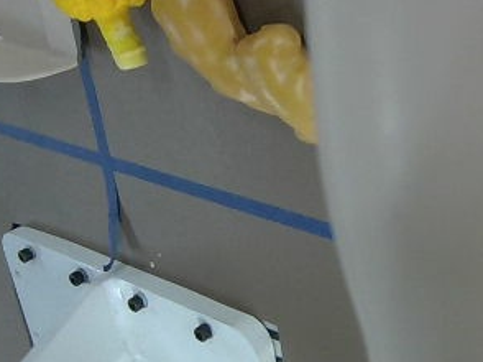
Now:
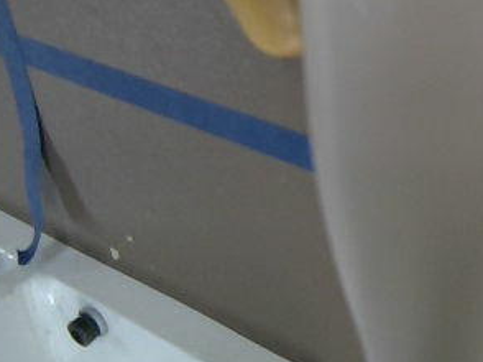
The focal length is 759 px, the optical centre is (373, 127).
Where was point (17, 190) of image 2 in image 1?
[103, 235]
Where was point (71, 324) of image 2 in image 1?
[129, 301]
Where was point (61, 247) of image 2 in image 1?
[124, 266]
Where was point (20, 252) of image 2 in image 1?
[104, 266]
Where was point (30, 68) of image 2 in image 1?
[115, 171]
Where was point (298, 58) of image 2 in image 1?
[226, 161]
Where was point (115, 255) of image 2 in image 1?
[152, 265]
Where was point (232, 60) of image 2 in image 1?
[202, 163]
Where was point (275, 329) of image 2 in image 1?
[227, 293]
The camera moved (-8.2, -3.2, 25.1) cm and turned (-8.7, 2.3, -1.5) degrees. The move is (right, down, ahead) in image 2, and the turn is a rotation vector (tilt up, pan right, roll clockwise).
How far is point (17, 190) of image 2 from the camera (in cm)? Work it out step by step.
Match in image 1: (103, 235)
Lens distortion: small
With the camera's turn undone = (103, 235) rotated by (8.7, -2.3, 1.5) degrees = (70, 112)
Shift in y = 112 - 190 = -78 px
Pixels from centre = 112 - 127 = -15 px
Depth = (focal length * move down - pixels from centre * move ahead) / shift = (759 * (-3.2) - (-15) * 25.1) / (-78) = (-2428.8 - (-376.5)) / (-78) = -2052.3 / (-78) = 26.3 cm
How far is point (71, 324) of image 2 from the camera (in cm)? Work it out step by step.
Match in image 1: (129, 301)
Lens distortion: small
With the camera's turn undone = (129, 301) rotated by (8.7, -2.3, 1.5) degrees = (98, 178)
Shift in y = 178 - 324 = -146 px
Pixels from centre = 178 - 127 = 51 px
Depth = (focal length * move down - pixels from centre * move ahead) / shift = (759 * (-3.2) - 51 * 25.1) / (-146) = (-2428.8 - 1280.1) / (-146) = -3708.9 / (-146) = 25.4 cm
